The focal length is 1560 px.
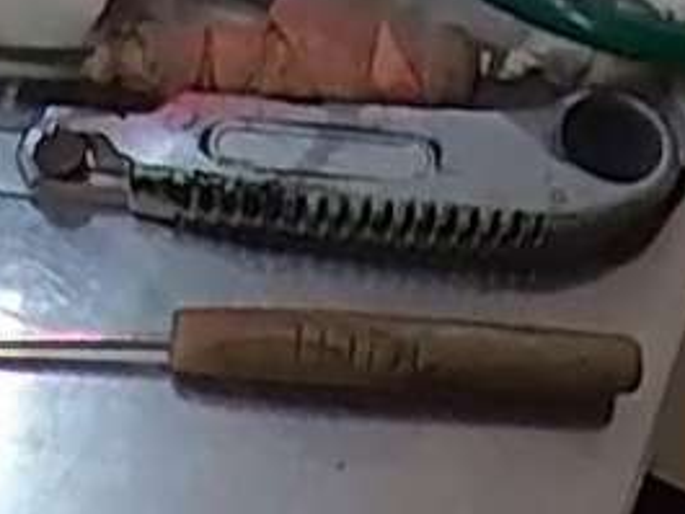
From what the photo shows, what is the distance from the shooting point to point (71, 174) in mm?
358

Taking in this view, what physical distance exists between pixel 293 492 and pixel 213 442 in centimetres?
2.0

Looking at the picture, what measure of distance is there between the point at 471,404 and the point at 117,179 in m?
0.096

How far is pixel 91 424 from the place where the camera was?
1.106 ft

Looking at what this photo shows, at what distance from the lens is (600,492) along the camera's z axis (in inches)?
14.01

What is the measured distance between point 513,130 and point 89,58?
4.07 inches

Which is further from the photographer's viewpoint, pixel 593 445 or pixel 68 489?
pixel 593 445

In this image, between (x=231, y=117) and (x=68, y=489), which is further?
(x=231, y=117)

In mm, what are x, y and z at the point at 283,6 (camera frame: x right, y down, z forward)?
(-15, -62, 385)

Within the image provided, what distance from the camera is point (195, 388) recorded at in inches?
13.51

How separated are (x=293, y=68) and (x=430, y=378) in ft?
0.268

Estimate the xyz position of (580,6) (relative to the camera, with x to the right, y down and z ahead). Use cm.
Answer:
(5.6, -5.9, 37.2)

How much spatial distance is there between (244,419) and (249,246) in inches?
1.79

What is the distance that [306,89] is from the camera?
0.370 m

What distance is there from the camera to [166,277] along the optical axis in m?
0.372

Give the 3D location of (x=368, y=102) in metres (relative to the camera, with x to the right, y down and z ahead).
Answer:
(0.006, -0.037, 0.370)

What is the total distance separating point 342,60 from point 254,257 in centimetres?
5.1

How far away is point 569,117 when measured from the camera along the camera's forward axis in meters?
0.378

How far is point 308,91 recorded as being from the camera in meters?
0.370

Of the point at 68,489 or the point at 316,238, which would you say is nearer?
the point at 68,489

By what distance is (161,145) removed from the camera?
359 millimetres
